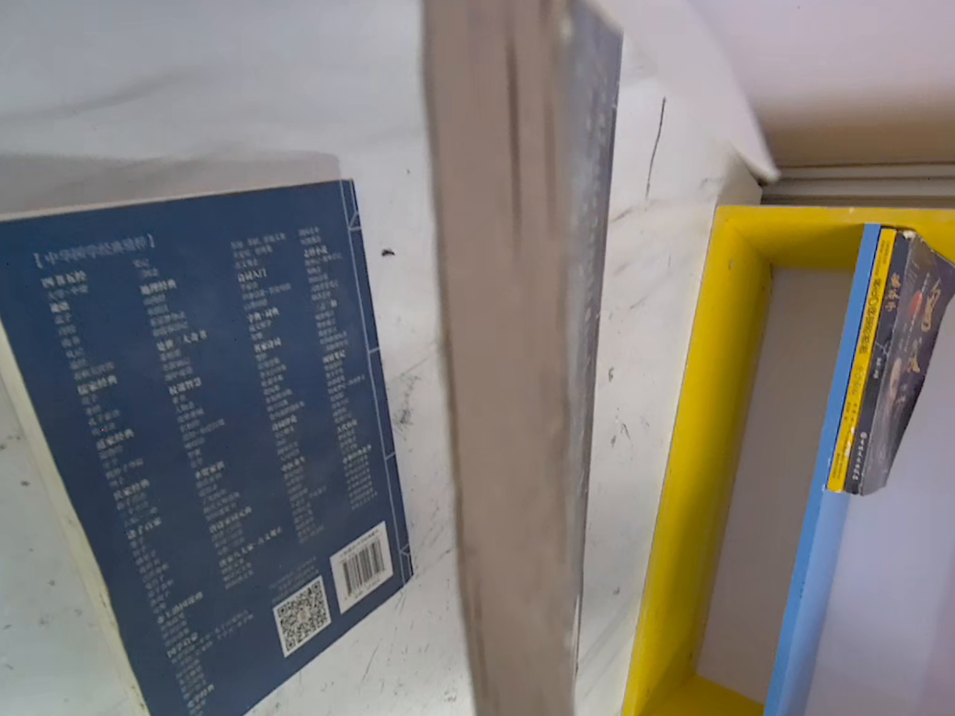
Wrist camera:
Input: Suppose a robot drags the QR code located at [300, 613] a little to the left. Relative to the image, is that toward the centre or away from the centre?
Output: away from the centre
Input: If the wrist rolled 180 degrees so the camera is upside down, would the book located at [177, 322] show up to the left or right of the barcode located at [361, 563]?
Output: right
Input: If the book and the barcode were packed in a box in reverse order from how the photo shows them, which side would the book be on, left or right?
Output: right
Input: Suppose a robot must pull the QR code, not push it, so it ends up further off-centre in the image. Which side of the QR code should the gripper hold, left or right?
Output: left
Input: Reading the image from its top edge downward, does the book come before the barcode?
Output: yes
